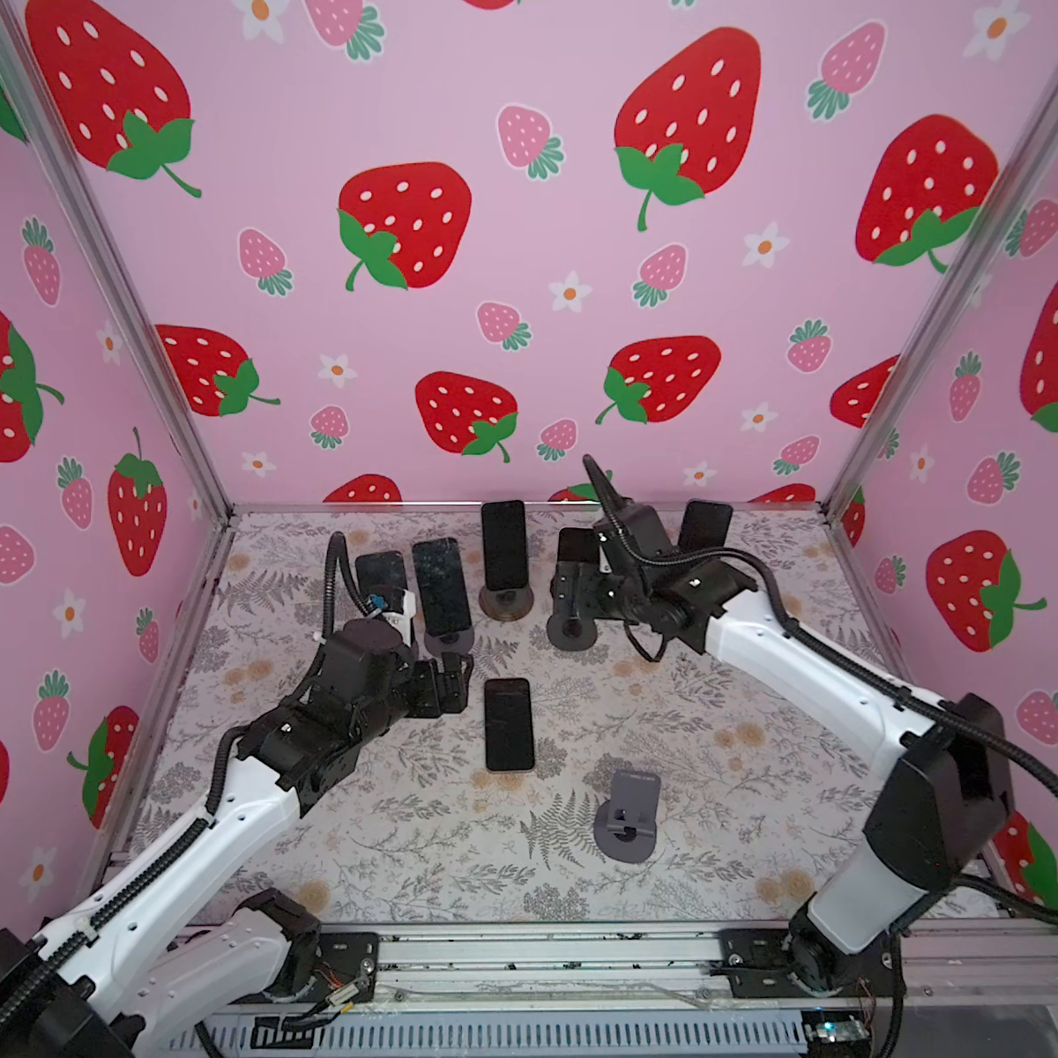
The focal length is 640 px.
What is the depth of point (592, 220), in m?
0.877
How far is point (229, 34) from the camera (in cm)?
72.2
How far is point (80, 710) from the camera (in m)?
0.842
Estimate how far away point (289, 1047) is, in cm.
73.1
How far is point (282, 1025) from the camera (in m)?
0.720
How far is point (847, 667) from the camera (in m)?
0.510
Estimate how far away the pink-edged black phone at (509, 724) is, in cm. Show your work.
True size ≈ 14.1 cm
Endpoints: (509, 676), (509, 771)
Size in pixels = 771 − 676 = 95 px
Depth = focal length × true size / size in pixels = 640 × 14.1 / 95 = 95.0 cm
